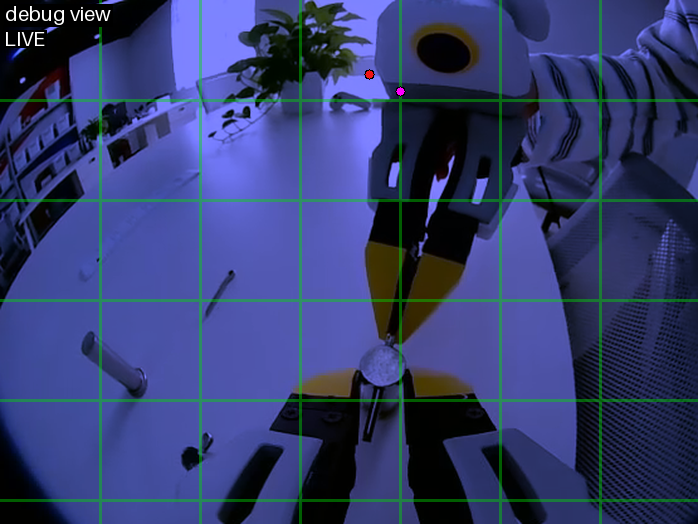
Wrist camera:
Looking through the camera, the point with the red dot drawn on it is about one hundred ninety centimetres away.
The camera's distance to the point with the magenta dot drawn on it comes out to eleven centimetres.
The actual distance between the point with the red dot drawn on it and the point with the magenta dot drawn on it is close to two hundred thirty-eight centimetres.
